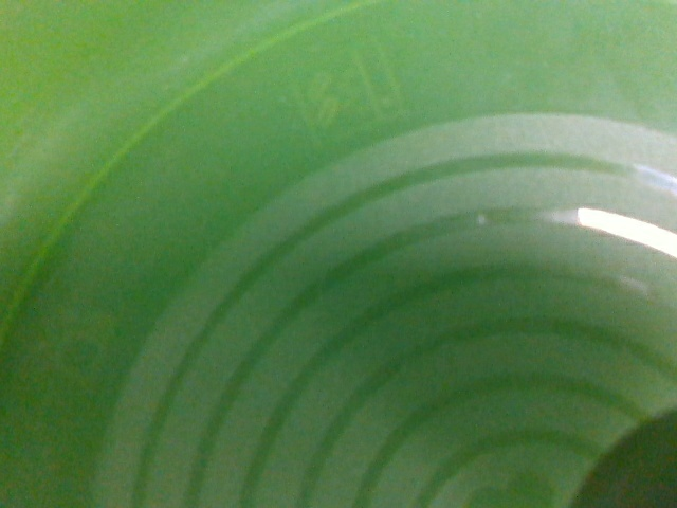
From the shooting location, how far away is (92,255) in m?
0.09

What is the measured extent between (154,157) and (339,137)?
25 mm

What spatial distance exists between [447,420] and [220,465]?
3.1 centimetres

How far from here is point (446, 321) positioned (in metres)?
0.09

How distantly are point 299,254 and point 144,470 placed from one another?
35 millimetres

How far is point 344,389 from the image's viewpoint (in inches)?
3.36

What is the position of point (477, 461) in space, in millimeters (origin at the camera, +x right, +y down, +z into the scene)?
(18, 27, 85)

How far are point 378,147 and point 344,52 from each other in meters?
0.01

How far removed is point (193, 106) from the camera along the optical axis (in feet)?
0.28

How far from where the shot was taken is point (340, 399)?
0.280ft

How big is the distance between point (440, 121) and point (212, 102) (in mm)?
30

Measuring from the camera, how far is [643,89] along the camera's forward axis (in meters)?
0.09

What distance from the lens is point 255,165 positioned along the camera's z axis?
0.09 meters

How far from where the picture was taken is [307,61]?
8.6 centimetres

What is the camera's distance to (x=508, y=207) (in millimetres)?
85

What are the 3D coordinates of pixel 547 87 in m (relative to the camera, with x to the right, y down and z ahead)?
(0.027, -0.022, 0.085)

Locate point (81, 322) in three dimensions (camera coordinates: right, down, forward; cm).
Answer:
(-3.4, 0.9, 8.6)

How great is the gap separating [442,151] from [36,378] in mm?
62
